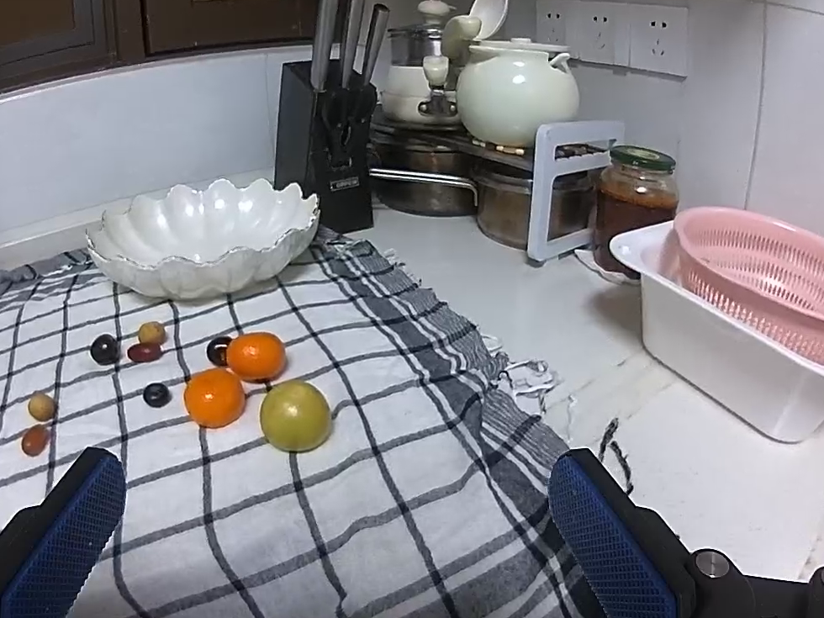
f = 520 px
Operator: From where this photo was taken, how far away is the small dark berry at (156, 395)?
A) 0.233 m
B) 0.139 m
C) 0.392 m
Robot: C) 0.392 m
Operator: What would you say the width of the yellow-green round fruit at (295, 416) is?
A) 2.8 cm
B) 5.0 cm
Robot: B) 5.0 cm
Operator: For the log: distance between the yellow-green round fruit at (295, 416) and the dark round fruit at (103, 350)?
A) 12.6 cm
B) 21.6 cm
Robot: B) 21.6 cm
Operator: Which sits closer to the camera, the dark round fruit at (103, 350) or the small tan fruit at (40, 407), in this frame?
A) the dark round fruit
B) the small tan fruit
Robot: B) the small tan fruit
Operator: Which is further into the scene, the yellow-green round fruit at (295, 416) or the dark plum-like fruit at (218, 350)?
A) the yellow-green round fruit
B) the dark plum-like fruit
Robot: B) the dark plum-like fruit
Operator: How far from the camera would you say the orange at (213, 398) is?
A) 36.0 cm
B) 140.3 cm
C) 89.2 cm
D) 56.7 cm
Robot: A) 36.0 cm
